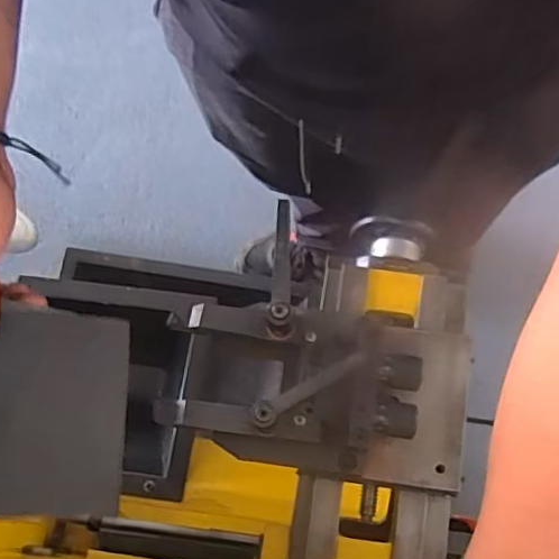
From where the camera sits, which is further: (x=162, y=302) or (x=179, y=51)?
(x=162, y=302)

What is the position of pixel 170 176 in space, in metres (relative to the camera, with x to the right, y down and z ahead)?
(-0.236, -0.211, 1.443)

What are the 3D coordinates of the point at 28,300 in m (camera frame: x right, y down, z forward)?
(-0.173, 0.017, 0.444)

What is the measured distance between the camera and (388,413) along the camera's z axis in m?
0.540

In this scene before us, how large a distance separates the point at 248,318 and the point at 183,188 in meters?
0.905

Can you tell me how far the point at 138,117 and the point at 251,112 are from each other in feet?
3.064

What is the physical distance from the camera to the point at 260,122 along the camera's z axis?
0.645 m

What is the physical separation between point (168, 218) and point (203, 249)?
0.366 ft

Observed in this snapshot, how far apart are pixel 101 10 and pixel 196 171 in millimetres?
418

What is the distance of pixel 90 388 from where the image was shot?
425mm

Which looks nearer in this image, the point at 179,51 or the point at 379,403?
the point at 379,403

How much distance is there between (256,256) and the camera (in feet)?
4.413

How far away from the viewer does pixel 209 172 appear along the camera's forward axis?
1.431 metres

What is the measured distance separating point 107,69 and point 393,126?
3.671 ft

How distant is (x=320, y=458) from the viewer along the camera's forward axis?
0.549m

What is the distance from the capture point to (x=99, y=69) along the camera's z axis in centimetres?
153.1

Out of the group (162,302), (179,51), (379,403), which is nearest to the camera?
(379,403)

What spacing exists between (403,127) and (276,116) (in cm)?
11.7

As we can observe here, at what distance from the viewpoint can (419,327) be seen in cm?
63.0

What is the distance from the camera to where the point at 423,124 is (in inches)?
22.45

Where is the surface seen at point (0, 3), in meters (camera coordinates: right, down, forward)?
(-0.167, -0.160, 0.420)

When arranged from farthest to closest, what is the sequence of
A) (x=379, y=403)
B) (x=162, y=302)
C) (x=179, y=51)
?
1. (x=162, y=302)
2. (x=179, y=51)
3. (x=379, y=403)
